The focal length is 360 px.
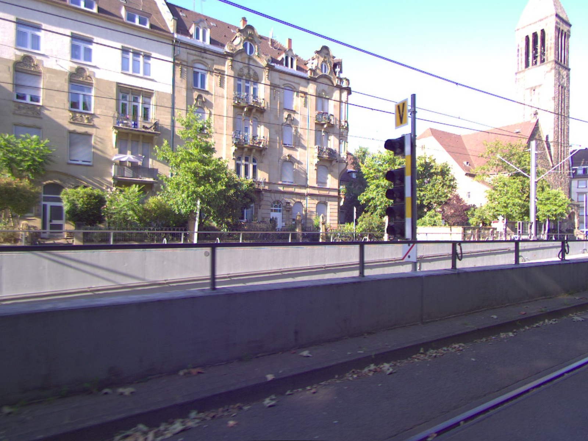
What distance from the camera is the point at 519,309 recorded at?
613cm

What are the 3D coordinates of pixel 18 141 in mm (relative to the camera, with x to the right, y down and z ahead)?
(-17623, -4851, 23054)

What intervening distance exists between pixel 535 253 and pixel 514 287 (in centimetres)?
2123

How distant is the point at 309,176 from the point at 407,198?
32.0m

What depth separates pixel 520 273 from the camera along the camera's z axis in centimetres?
670

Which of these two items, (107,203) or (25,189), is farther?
(107,203)

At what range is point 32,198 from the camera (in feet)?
66.7

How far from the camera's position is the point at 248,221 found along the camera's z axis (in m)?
31.3

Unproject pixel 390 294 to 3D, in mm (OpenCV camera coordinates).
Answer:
(1349, 996, 5074)

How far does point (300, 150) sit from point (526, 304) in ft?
104

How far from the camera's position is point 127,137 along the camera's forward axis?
27.7m

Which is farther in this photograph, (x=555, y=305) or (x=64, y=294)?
(x=64, y=294)

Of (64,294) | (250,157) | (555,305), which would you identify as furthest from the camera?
(250,157)

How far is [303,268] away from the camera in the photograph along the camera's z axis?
1369 centimetres

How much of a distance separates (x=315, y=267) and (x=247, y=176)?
2091 centimetres

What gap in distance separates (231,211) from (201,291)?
1510cm

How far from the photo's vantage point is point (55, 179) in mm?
25249

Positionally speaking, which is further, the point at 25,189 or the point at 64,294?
the point at 25,189

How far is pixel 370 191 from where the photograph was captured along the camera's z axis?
98.3 feet

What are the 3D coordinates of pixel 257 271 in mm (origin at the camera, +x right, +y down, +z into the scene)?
(-1264, 1690, 12567)

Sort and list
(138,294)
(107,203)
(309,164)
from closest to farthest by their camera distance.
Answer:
(138,294) → (107,203) → (309,164)

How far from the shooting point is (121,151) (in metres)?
27.7

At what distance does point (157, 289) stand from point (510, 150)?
169 ft
